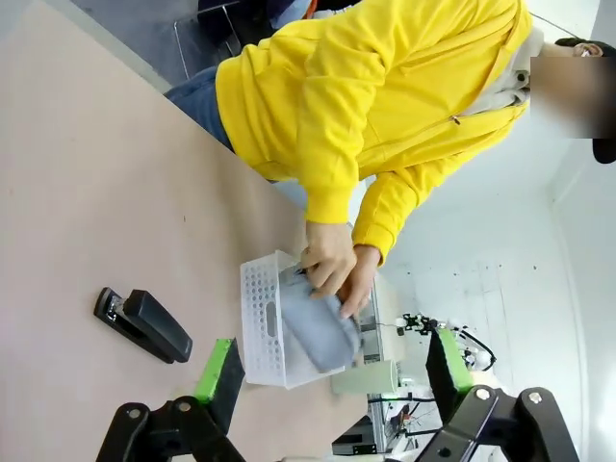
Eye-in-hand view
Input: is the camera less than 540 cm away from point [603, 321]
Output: Yes.
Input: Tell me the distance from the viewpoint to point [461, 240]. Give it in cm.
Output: 320.3
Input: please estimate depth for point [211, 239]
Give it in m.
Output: 0.510
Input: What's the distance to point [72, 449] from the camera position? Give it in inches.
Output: 8.8
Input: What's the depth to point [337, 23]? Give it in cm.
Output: 47.7
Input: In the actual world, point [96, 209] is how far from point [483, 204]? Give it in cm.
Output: 355.3
